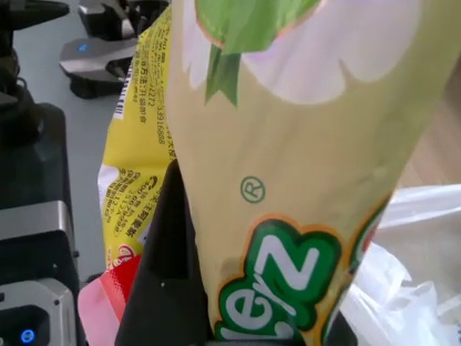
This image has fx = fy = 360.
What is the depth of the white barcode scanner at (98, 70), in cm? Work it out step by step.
True size ≈ 24.5 cm
Edge pixels: (98, 38), (98, 95)
Apparent size = 95 − 38 = 57 px
Depth = focal length × true size / apparent size = 360 × 24.5 / 57 = 154.7 cm
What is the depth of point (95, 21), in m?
1.536
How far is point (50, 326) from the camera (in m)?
0.432
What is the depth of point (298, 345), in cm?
6.7
